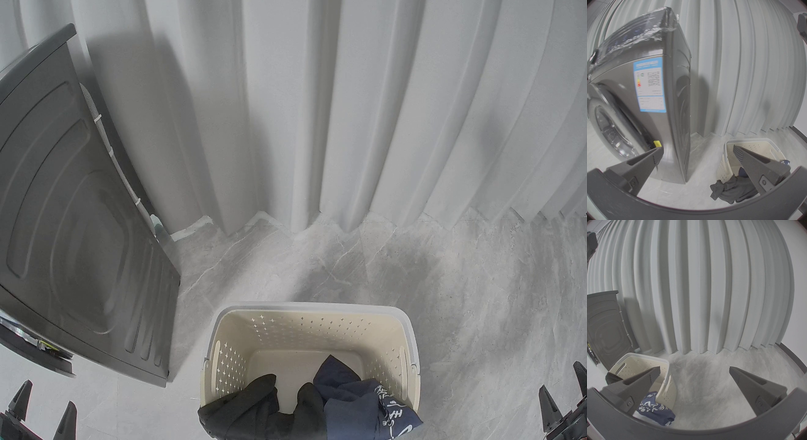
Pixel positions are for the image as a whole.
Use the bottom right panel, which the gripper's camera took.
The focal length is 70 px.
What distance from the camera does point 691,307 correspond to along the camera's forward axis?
0.713 m

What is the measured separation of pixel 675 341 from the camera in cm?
89.2

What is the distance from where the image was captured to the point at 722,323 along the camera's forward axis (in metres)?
0.716

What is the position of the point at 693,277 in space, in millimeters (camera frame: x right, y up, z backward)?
(-30, 471, -582)

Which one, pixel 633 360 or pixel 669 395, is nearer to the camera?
pixel 669 395

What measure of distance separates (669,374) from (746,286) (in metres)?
0.910

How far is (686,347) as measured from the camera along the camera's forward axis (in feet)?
2.893

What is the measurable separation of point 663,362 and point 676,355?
0.527 metres

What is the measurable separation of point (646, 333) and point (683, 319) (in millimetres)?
472

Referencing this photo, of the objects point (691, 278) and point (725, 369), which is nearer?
point (691, 278)

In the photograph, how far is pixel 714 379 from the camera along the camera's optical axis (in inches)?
23.72

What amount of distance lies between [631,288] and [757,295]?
1.353 meters

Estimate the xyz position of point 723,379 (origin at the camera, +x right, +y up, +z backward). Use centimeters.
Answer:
(24.8, -45.4, -59.2)

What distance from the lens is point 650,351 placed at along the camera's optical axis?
930 millimetres

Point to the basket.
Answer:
[638, 360]

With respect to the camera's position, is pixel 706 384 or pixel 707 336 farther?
pixel 707 336

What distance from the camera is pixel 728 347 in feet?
3.057

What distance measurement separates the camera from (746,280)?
541 mm
